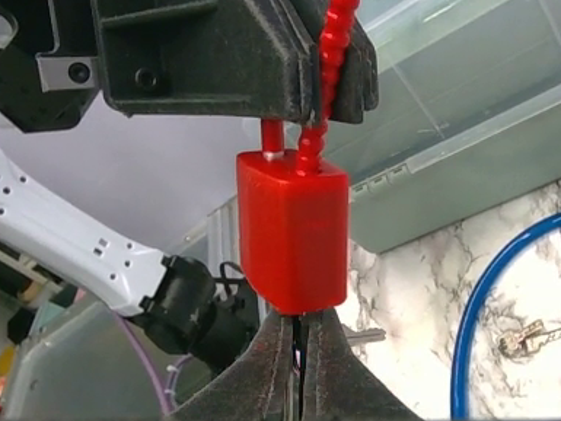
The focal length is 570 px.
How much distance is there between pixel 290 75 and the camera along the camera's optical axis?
0.355ft

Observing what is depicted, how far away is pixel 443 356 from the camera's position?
47.6 centimetres

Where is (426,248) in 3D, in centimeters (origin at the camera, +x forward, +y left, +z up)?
(56.7, -14.7, -3.8)

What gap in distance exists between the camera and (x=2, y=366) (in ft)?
9.015

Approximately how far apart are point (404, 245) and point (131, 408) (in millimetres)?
415

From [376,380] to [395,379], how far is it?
431 millimetres

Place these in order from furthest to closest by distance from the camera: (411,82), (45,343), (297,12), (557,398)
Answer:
(45,343) > (411,82) > (557,398) > (297,12)

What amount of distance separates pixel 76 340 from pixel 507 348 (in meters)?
0.745

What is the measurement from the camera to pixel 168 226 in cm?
92.1

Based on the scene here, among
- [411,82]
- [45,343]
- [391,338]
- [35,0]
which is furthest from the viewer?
[45,343]

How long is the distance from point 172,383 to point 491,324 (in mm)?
411

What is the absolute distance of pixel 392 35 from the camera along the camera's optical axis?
42.7 centimetres

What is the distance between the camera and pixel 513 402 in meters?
0.410

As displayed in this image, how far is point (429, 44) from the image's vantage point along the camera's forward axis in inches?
16.57

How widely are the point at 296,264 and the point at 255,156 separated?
1.12 inches

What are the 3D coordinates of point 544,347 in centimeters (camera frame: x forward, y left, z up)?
(42.0, -20.4, -10.6)

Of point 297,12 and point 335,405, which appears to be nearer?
point 335,405

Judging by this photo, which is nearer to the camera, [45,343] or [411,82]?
[411,82]

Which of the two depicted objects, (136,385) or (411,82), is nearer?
(411,82)

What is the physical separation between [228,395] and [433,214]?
0.482m

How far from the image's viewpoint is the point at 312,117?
11.1 cm

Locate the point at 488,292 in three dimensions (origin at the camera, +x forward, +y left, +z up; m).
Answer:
(0.484, -0.183, -0.072)

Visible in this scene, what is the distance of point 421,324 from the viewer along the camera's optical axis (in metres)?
0.513
